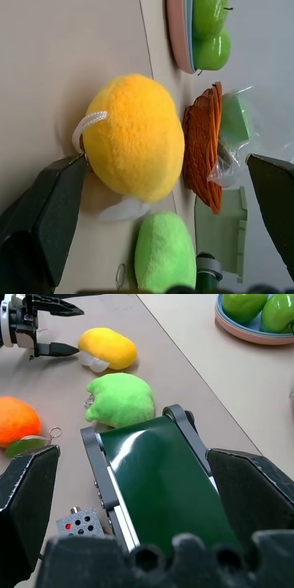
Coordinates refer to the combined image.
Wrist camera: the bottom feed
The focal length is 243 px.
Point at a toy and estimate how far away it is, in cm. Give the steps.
Location: (106, 348)
Opposite edges: (79, 349), (136, 349)
Size in pixels = 136 - 79 = 57 px
True size ≈ 9.4 cm
Distance = focal length * true size / size in pixels = 243 * 9.4 / 57 = 40.1 cm
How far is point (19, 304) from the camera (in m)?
0.346
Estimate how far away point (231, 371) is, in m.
0.403
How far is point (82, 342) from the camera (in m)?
0.393
